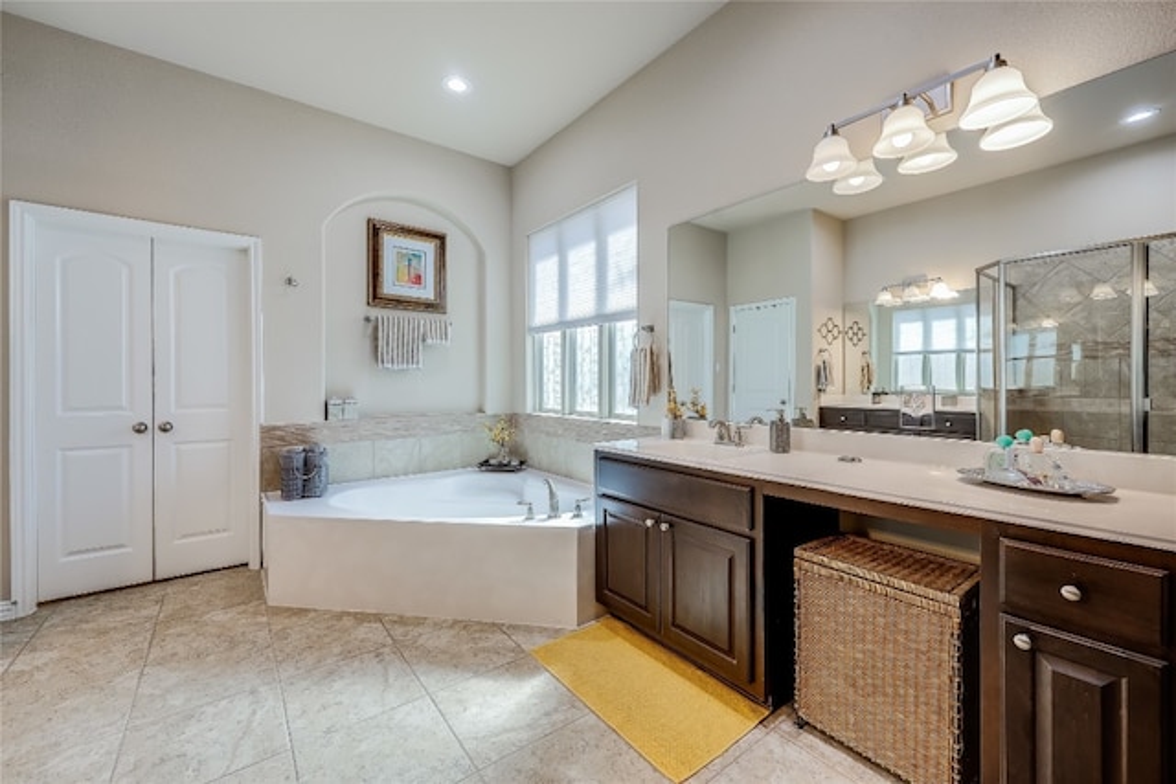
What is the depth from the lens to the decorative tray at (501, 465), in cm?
373.2
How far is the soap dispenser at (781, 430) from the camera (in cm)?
216.4
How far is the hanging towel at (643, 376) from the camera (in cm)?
283.8
